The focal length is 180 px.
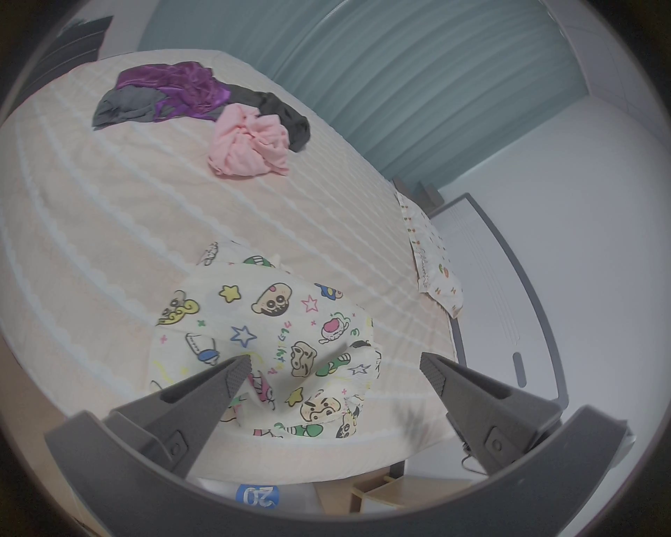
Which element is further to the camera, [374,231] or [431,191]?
[431,191]

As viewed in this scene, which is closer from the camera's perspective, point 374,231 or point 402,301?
point 402,301

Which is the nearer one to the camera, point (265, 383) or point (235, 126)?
point (265, 383)

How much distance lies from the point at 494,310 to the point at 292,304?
3.252ft

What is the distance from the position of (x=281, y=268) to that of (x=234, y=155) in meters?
0.216

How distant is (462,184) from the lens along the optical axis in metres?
1.263

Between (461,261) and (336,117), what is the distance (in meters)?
1.352

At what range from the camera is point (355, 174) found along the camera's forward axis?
0.775 m

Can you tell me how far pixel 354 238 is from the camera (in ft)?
1.604

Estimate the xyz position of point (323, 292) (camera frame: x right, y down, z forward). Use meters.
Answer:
(-0.016, 0.035, 0.269)

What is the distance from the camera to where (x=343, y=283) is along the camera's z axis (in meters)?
0.376

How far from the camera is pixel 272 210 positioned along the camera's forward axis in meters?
0.328

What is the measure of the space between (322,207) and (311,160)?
229 mm

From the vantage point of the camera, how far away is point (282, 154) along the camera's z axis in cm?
34.1

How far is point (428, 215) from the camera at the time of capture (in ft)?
4.478

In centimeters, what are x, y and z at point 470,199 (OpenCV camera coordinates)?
(103.1, -52.2, 112.1)

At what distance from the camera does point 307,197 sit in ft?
1.393

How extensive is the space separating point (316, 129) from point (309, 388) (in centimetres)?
99.7

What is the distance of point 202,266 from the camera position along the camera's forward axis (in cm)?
17.9

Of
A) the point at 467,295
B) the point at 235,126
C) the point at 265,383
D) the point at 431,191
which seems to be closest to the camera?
the point at 265,383

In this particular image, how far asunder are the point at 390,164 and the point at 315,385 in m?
1.672

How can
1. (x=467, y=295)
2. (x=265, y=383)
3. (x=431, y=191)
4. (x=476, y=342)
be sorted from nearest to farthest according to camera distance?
1. (x=265, y=383)
2. (x=476, y=342)
3. (x=467, y=295)
4. (x=431, y=191)

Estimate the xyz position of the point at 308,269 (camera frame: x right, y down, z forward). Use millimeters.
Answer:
(-47, 1, 329)
